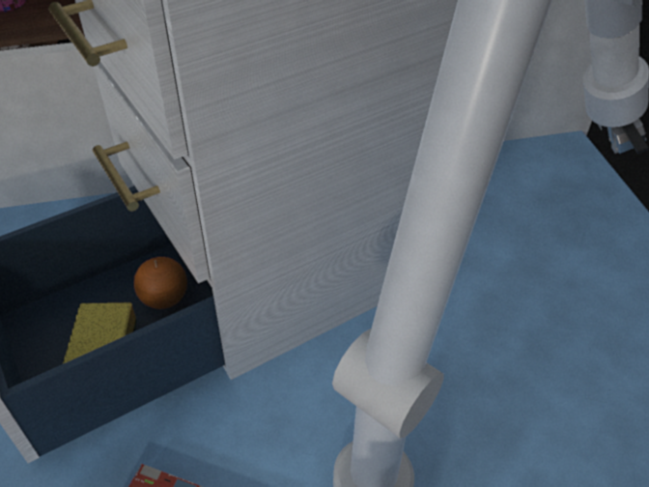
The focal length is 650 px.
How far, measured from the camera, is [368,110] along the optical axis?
586mm

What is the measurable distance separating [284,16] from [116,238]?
1.442 feet

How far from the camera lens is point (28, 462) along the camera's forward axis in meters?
0.652

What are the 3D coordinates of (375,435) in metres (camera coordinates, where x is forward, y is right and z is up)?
(0.535, 0.041, -0.157)

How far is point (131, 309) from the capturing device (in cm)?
75.6

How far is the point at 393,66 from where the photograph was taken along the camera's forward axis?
22.40 inches

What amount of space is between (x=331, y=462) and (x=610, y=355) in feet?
1.154

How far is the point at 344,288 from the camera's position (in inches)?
29.54

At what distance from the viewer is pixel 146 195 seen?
60.7 cm

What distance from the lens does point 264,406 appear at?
71.7cm

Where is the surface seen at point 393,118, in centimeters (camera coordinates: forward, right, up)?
(61.2, 6.4, 11.7)

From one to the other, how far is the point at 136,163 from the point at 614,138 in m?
0.517

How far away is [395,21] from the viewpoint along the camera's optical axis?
538mm

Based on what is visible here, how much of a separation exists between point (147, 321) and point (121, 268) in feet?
0.329

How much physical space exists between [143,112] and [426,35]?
25.3 cm

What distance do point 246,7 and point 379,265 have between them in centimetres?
38.1

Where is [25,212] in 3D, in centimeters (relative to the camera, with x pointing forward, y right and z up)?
(93.0, -43.9, 4.6)

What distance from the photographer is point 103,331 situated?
0.725 m
